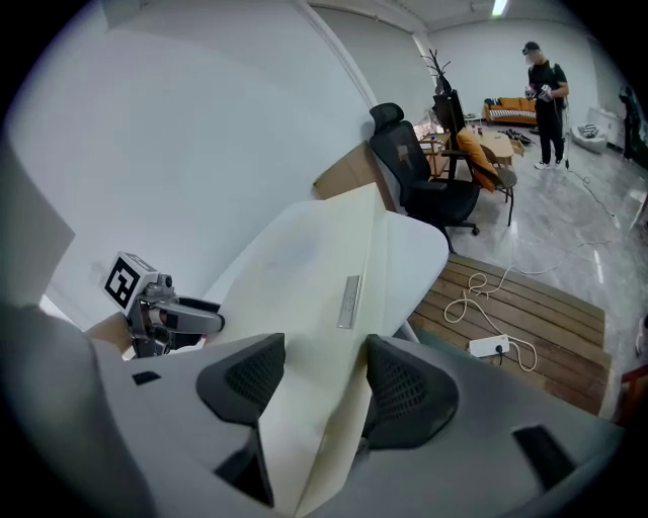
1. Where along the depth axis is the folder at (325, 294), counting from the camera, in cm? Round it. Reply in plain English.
The folder at (325, 294) sits about 11 cm away.
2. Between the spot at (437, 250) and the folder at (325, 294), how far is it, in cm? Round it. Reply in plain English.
I'd say 14 cm.
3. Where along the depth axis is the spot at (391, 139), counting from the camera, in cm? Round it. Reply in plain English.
It's 87 cm away.
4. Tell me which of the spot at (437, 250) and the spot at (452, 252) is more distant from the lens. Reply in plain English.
I think the spot at (452, 252).
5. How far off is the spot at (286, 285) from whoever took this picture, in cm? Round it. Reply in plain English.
Close to 13 cm.
